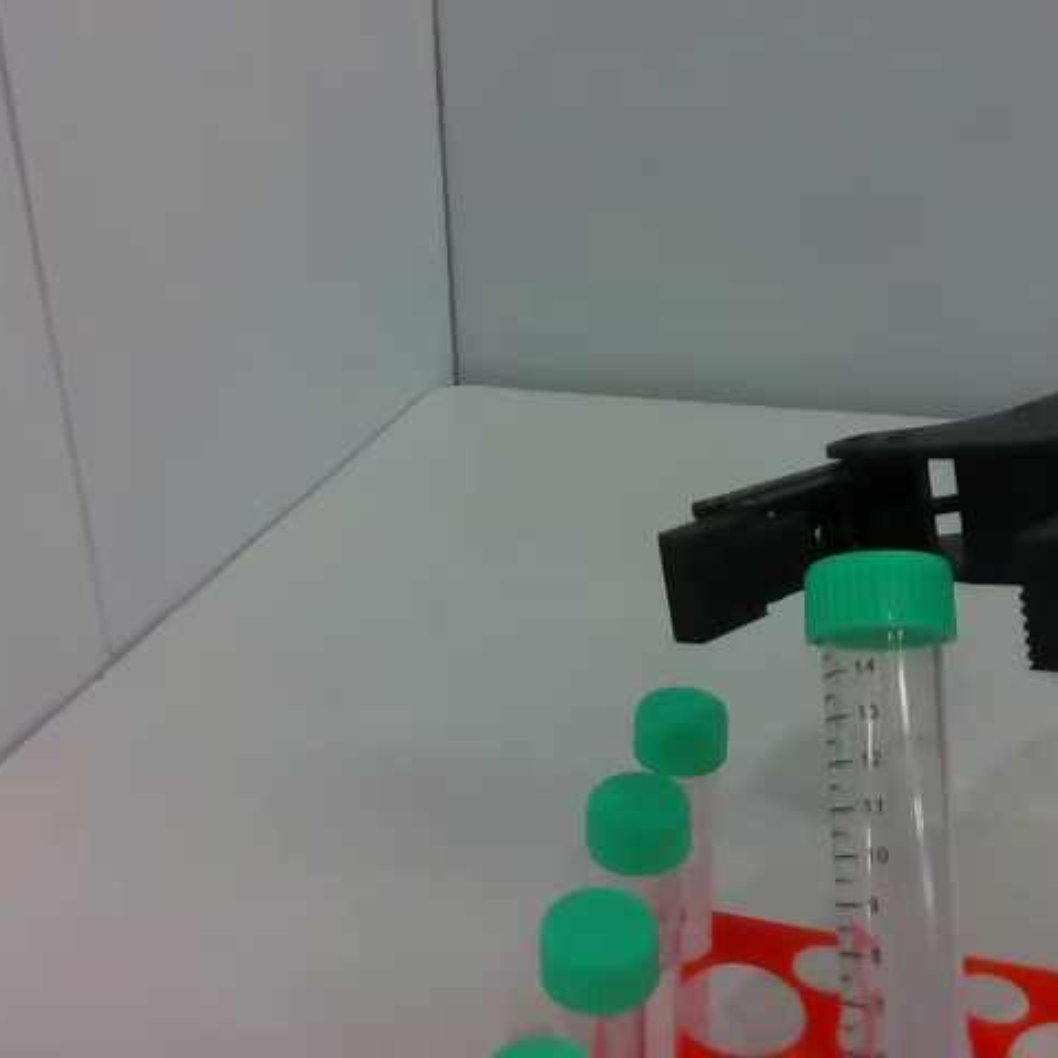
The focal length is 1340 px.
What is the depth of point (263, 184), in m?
0.598
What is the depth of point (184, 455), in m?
0.565
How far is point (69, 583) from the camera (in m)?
0.503
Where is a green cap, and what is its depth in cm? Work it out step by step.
Location: (596, 931)
Edges: (599, 889), (599, 1015)
Span in pixels = 1015 - 889 = 126 px
Real span: about 2.1 cm
Depth = focal length * real span / span in pixels = 1340 * 2.1 / 126 = 22.3 cm
